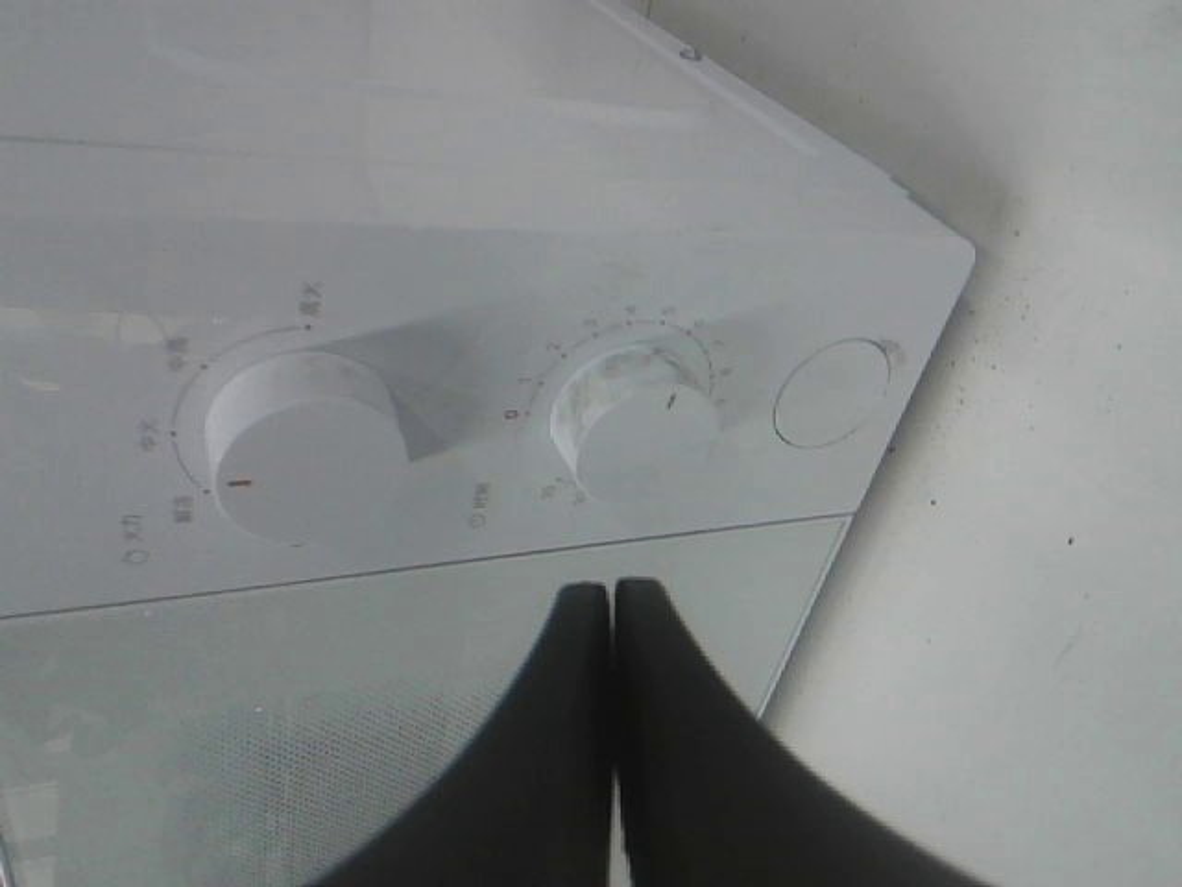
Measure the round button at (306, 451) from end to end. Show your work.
Physical span ~ 4.0 cm
Edge pixels: (287, 353), (324, 542)
Span in the image = sqrt((324 - 287)**2 + (542 - 353)**2) = 193 px
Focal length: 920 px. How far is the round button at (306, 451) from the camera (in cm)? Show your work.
Distance from the camera = focal length * physical span / span in the image = 920 * 4.0 / 193 = 19.1 cm
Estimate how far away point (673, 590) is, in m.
0.26
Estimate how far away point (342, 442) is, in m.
0.18
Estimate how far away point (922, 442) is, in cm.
27.9
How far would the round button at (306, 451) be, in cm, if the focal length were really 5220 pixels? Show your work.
Distance from the camera = focal length * physical span / span in the image = 5220 * 4.0 / 193 = 108.2 cm
